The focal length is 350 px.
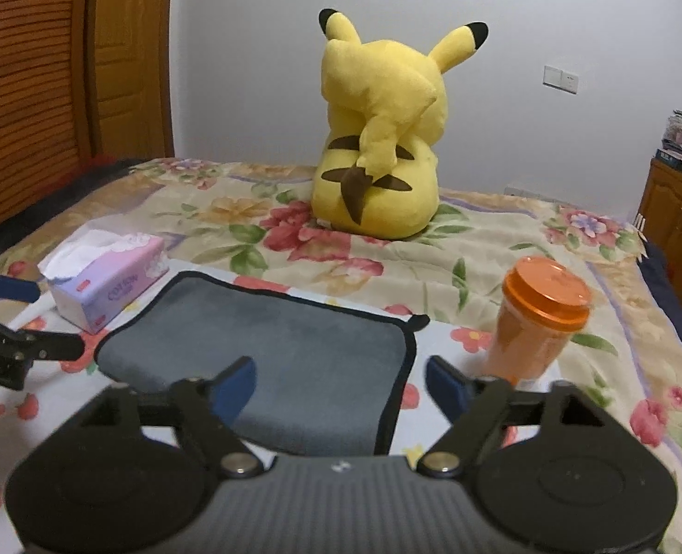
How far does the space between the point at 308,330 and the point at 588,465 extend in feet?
1.054

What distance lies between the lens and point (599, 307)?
0.453 metres

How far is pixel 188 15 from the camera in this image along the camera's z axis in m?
1.287

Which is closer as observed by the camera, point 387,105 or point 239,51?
point 387,105

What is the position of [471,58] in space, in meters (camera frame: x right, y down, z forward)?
(0.546, -0.924, 1.159)

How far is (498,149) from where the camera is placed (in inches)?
52.61

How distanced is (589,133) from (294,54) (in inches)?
54.77

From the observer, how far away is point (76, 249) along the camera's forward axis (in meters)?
0.344

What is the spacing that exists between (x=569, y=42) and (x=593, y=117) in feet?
1.165

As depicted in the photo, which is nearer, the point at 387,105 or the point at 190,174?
the point at 387,105

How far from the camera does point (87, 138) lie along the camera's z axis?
27.35 inches

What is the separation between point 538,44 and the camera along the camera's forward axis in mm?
1025

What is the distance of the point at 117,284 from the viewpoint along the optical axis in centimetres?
34.7

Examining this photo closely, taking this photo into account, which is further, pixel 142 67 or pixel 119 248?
pixel 142 67

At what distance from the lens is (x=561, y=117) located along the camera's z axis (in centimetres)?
116.0

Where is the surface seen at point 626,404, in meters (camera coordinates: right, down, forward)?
(0.349, 0.155, 0.288)

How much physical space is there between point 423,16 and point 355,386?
1.486 m
